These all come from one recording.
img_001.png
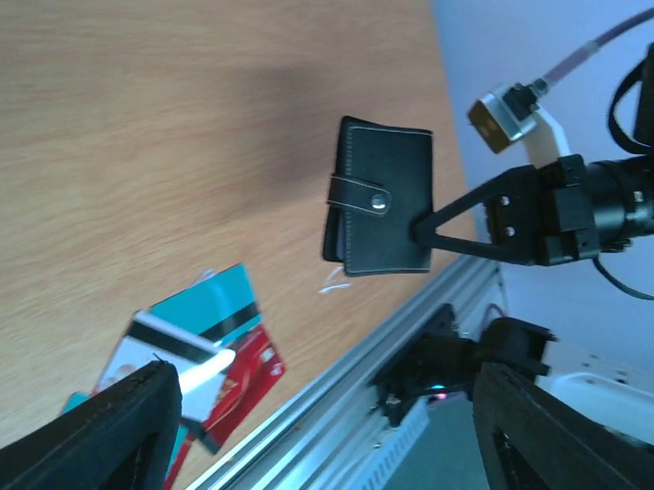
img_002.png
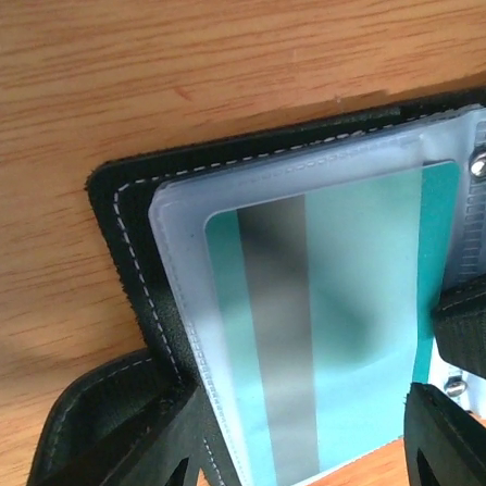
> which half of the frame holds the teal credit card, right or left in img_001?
Left.
